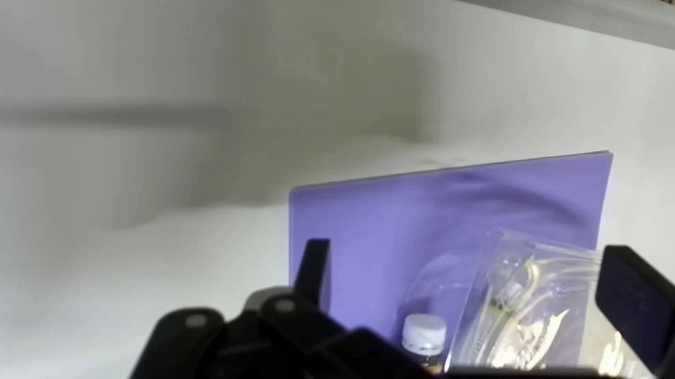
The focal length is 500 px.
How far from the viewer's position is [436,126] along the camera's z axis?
25.0cm

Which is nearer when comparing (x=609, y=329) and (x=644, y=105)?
(x=644, y=105)

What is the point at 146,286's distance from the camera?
0.184m

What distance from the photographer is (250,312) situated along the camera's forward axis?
12.0 centimetres

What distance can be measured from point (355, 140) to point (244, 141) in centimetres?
5.3

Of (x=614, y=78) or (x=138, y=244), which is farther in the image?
(x=614, y=78)

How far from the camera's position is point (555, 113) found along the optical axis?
1.001 ft

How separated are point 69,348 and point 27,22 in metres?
0.104

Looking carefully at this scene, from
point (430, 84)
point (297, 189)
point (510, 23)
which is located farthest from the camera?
point (510, 23)

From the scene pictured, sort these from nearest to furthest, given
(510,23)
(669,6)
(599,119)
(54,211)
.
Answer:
(54,211)
(510,23)
(599,119)
(669,6)

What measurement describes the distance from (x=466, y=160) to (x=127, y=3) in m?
0.176

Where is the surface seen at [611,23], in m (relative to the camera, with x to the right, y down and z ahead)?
(0.180, -0.110, 0.320)

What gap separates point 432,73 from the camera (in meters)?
0.241

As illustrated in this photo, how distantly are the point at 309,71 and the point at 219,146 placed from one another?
0.047 meters

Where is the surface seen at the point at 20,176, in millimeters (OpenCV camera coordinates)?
(-94, -4, 156)

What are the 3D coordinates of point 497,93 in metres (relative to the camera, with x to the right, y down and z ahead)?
(0.088, -0.053, 0.271)

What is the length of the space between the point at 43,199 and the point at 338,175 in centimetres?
10.9

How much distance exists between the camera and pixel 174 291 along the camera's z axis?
0.190 metres

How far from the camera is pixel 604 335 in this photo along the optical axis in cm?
40.9

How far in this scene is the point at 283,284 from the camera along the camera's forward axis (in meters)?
0.217

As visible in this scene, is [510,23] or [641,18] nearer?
[510,23]

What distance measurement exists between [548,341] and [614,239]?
4.03 inches

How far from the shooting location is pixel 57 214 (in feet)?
0.537
